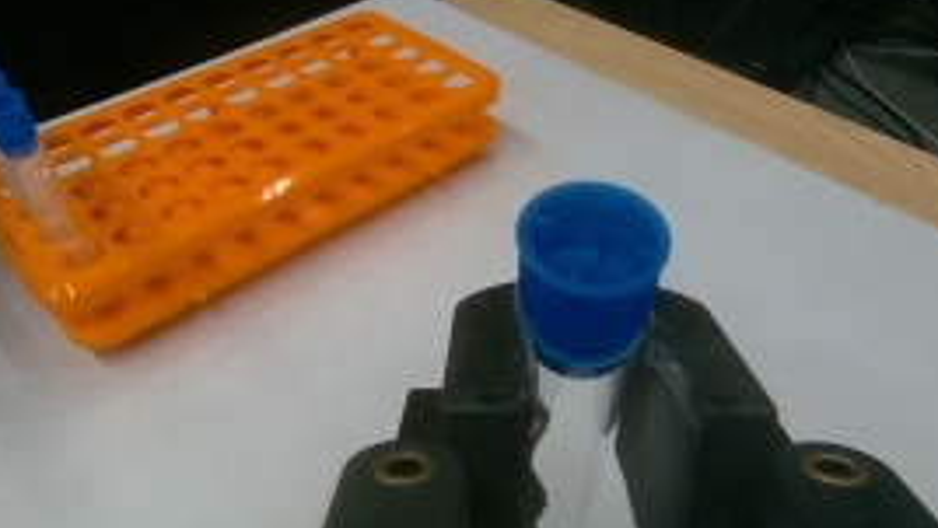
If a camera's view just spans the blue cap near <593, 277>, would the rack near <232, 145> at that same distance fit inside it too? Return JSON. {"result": "no"}
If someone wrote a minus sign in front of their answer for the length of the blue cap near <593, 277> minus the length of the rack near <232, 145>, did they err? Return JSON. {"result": "no"}
